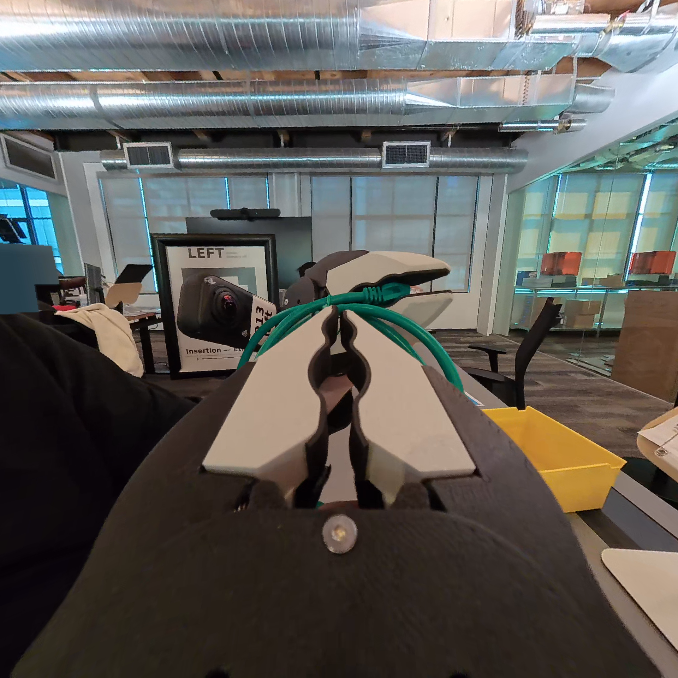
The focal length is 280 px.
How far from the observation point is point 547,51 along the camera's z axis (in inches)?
88.39

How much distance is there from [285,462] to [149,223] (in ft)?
20.48

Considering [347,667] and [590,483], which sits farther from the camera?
[590,483]

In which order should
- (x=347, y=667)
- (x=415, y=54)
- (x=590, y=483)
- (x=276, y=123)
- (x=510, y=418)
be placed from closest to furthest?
(x=347, y=667) < (x=590, y=483) < (x=510, y=418) < (x=415, y=54) < (x=276, y=123)

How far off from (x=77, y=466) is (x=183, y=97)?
12.468ft

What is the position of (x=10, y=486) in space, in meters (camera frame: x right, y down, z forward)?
(-0.292, 0.131, 0.253)

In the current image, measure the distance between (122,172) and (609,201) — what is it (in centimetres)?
788.0

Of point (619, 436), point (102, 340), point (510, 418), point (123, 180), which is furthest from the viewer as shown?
point (123, 180)

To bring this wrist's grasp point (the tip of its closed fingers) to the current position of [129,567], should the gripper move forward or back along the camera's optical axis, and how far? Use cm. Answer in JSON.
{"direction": "back", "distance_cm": 10.4}

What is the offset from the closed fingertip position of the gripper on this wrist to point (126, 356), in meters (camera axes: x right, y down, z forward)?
(-1.077, 0.102, 1.292)

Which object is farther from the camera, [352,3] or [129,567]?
[352,3]

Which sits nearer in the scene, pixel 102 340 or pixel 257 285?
pixel 257 285

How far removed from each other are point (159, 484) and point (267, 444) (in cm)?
2.3

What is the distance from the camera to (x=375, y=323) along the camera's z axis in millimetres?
153

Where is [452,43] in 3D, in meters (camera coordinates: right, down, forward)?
(0.863, -2.254, 2.168)

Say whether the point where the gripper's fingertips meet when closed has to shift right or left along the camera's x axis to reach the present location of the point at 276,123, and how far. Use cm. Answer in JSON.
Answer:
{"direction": "left", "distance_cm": 67.3}

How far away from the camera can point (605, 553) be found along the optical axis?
424 millimetres

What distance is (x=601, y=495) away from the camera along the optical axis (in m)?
0.50

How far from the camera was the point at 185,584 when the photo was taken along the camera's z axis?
0.04 metres

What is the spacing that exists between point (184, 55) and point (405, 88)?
1967 mm

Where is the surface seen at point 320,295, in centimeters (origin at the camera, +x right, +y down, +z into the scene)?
(-1.4, -3.4, 22.1)

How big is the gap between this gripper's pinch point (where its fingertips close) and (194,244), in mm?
567

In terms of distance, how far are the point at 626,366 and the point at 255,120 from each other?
4583 millimetres

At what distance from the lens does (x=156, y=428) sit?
1.241 feet

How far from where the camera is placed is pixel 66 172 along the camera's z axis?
4347 mm

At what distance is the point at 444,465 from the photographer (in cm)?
6.5

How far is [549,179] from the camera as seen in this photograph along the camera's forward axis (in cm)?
462.6
